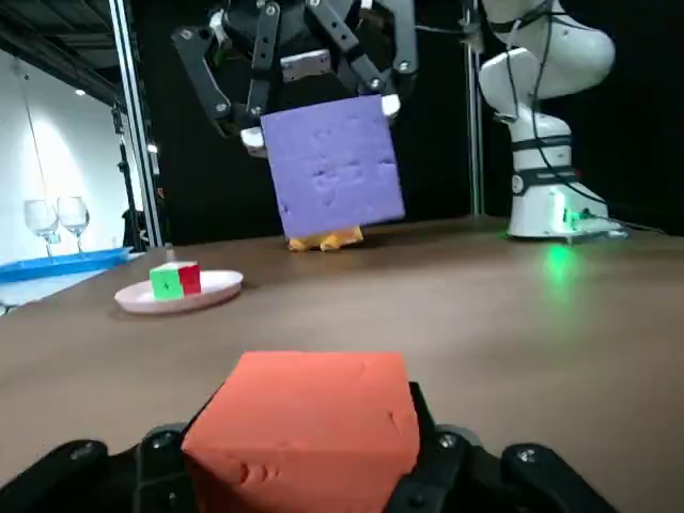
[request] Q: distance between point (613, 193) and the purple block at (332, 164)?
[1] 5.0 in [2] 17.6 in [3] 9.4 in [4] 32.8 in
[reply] 4
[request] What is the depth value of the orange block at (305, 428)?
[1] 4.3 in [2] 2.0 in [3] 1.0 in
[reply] 1
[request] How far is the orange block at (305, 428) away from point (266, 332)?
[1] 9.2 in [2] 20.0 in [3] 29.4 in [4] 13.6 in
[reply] 4
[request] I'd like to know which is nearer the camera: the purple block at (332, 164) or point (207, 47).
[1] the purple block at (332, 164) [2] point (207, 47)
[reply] 1
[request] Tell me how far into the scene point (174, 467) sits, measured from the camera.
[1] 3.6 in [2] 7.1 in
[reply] 1
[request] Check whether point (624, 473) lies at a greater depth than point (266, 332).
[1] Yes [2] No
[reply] 2
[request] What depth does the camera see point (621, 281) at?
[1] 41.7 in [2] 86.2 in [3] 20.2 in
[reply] 3
